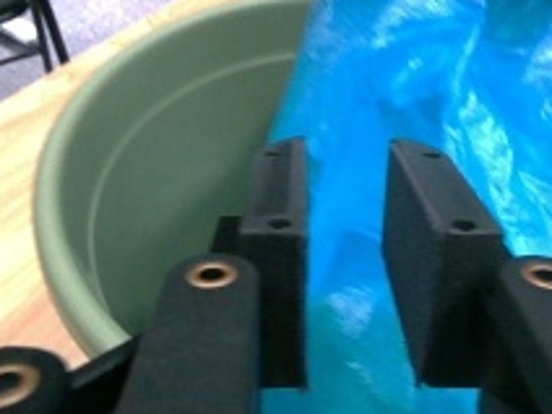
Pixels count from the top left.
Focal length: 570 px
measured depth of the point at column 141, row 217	25.3 cm.
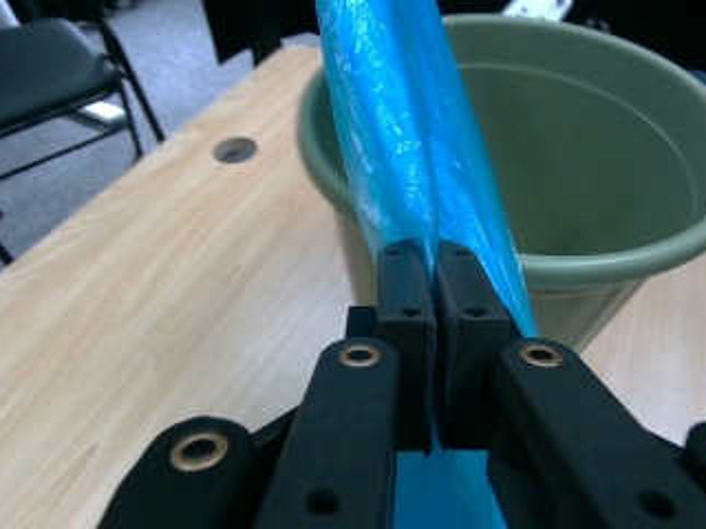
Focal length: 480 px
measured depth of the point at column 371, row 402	6.3 cm.
